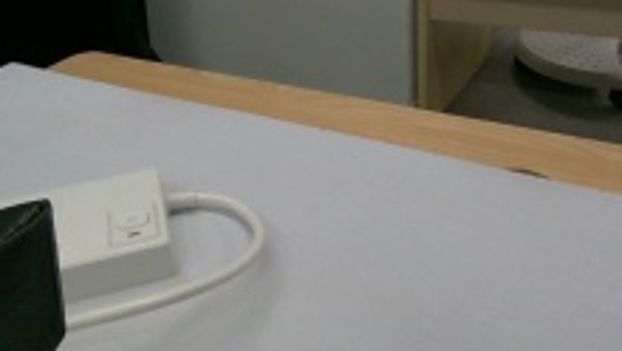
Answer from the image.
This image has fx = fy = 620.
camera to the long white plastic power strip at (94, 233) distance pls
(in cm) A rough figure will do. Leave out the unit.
35
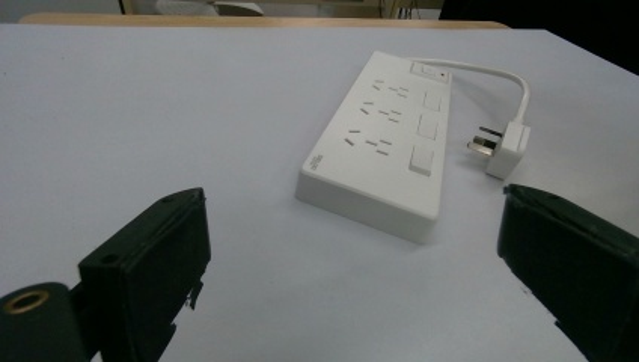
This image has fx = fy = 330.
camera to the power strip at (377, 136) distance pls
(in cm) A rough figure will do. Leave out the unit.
23
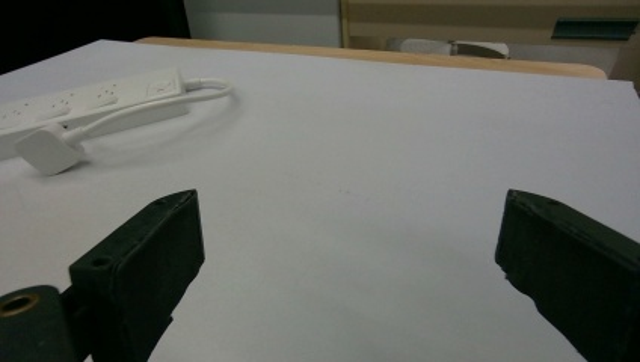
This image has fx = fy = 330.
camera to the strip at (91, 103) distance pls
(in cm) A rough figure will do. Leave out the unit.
33
